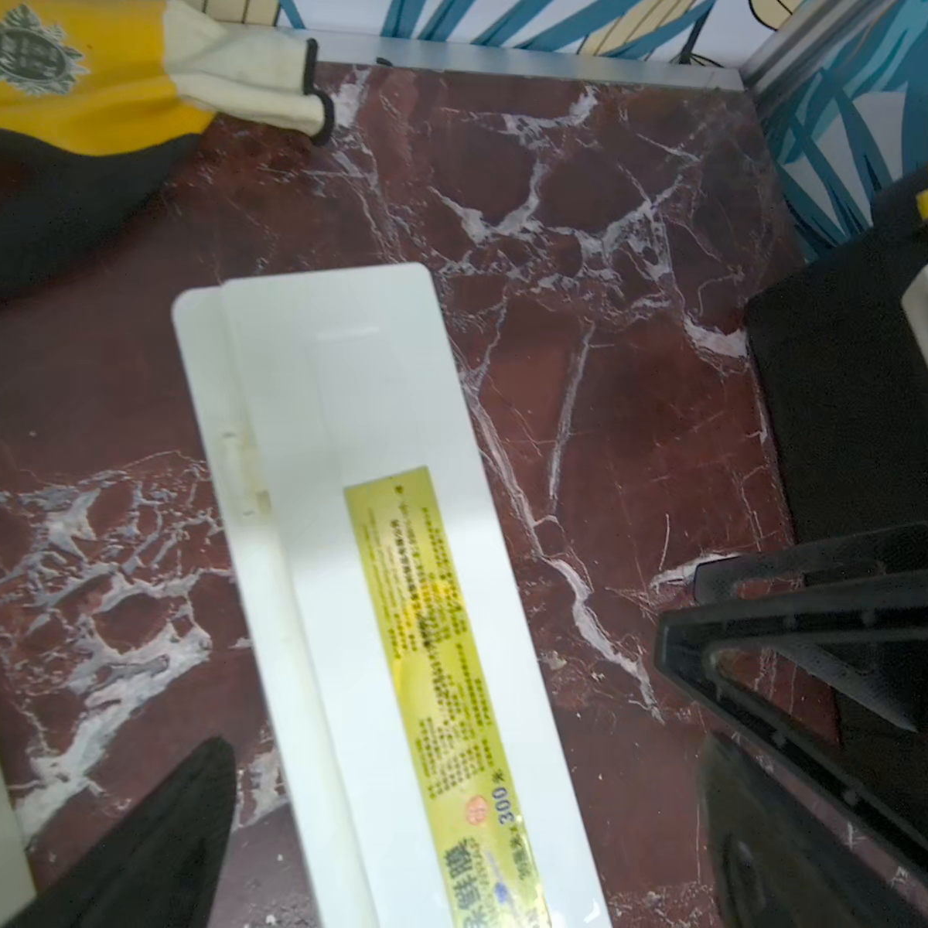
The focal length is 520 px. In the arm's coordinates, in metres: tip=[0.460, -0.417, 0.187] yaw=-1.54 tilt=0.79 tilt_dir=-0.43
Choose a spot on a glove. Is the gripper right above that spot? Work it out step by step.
Glove: pixel (91, 88)
Where the gripper would land: (318, 654)
Gap right in the image ≈ -0.112 m
Gap up in the image ≈ 0.227 m
Image right, in the arm's axes = (cos(yaw), sin(yaw)) = (cos(-1.54), sin(-1.54)) = (0.031, -1.000)
Image up, in the arm's axes = (-sin(yaw), cos(yaw)) = (1.000, 0.031)
Move = gap right × image right + gap up × image up = -0.112 × (0.031, -1.000) + 0.227 × (1.000, 0.031) = (0.224, 0.119) m
Goal = tip + move = (0.460, -0.417) + (0.224, 0.119) = (0.684, -0.298) m
Distance to move = √(0.224² + 0.119²) = 0.254 m
Lined up (within 0.02 m)? 0.254 ≥ 0.02, so no
